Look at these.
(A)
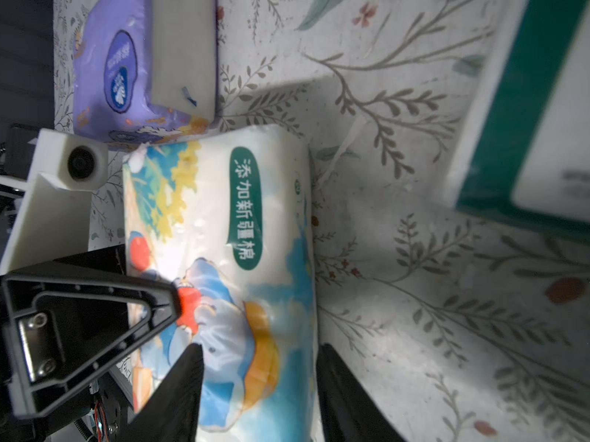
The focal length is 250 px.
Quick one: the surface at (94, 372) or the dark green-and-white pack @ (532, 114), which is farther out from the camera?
Probably the surface at (94, 372).
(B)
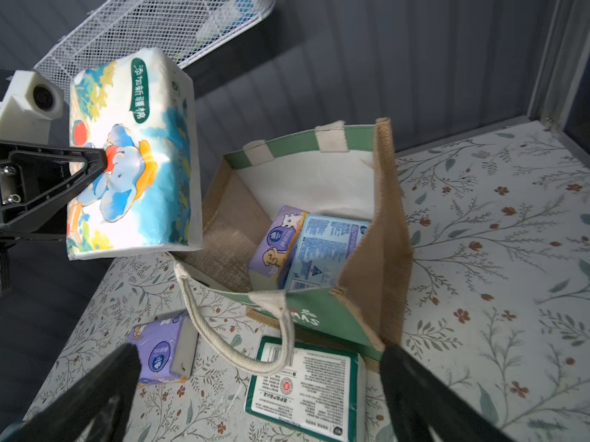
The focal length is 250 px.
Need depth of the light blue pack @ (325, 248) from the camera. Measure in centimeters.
33.9 cm or so.
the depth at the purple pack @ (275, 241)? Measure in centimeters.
Somewhere near 39.1 cm.
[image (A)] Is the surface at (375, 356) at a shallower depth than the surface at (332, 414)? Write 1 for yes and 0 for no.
0
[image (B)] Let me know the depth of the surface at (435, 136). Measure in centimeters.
Roughly 55.6 cm from the viewpoint.
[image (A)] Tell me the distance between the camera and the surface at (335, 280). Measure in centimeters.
It's 14.3 cm away.
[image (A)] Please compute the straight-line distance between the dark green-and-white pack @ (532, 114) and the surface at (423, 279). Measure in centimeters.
Estimated: 7.8 cm.
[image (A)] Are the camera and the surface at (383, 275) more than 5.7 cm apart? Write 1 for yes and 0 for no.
1
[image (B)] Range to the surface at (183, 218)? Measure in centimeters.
17.5 cm.
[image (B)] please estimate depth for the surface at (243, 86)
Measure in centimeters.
Looks like 48.9 cm.
